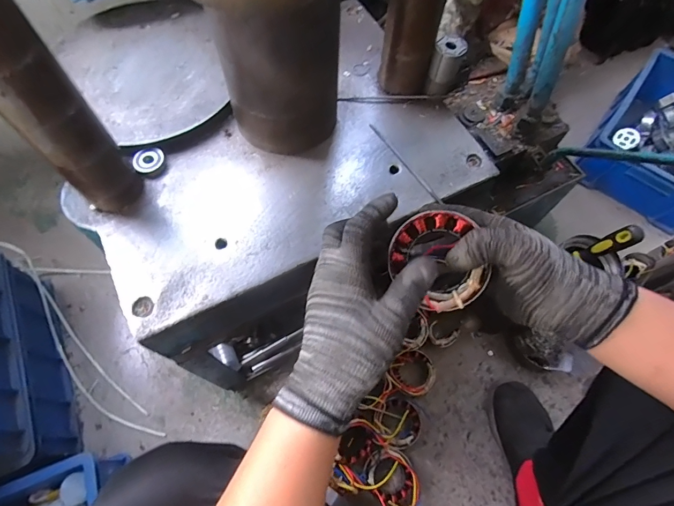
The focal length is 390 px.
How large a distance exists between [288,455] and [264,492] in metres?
0.03

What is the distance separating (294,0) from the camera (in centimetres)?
32.3

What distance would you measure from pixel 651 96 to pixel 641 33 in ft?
0.94

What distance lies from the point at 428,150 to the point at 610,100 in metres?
1.03

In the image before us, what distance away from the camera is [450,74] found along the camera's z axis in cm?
50.2

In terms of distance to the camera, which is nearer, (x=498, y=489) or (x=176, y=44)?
(x=176, y=44)

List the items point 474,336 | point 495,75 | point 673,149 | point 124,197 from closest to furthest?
point 124,197, point 495,75, point 474,336, point 673,149

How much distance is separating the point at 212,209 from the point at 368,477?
547 mm

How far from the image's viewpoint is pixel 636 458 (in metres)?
0.44

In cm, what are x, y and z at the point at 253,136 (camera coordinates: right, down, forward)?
(-10.2, -14.3, 48.3)

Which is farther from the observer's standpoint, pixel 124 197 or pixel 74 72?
pixel 74 72

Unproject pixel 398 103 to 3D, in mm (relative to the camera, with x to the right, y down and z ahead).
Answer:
(83, -202, 532)

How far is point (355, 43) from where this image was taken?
1.923 ft

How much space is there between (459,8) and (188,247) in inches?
22.72

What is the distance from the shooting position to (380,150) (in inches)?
19.66

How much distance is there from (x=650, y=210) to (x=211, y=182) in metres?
1.05

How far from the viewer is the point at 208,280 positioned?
16.55 inches

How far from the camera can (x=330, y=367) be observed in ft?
0.95

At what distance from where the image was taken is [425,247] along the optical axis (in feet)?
1.34

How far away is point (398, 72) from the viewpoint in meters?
0.51

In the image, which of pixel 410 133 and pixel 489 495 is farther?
pixel 489 495

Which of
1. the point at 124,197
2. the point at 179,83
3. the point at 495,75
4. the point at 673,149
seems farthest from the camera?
the point at 673,149

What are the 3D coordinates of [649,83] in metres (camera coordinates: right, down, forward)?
(0.874, -0.472, 1.099)
